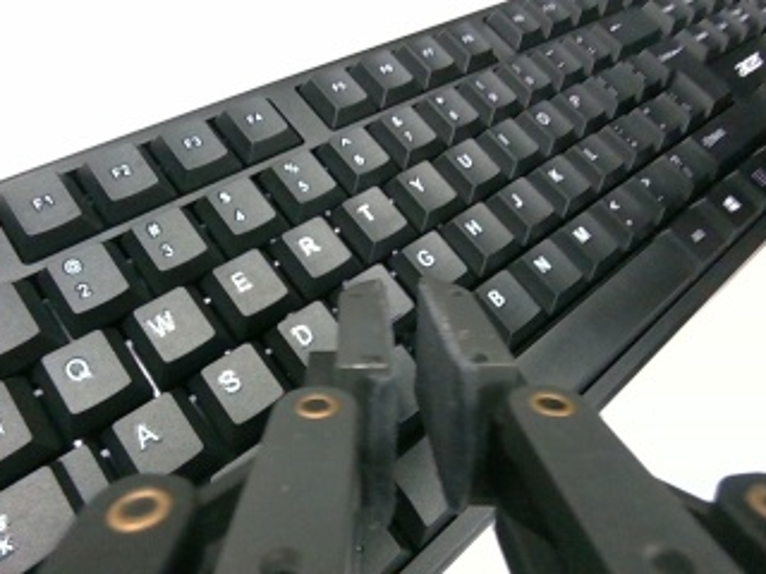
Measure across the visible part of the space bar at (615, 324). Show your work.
Real size ≈ 1.6 cm
Endpoints: (589, 296), (631, 342)
Size in the image = √((631 − 589)² + (342 − 296)²) = 62 px
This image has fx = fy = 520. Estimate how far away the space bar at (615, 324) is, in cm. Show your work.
Depth = focal length × real size ÷ size in the image = 520 × 1.6 ÷ 62 = 13.4 cm
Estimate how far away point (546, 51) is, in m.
0.18
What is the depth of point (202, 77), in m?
0.17
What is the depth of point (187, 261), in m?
0.11
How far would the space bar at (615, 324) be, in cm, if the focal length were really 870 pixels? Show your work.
Depth = focal length × real size ÷ size in the image = 870 × 1.6 ÷ 62 = 22.5 cm
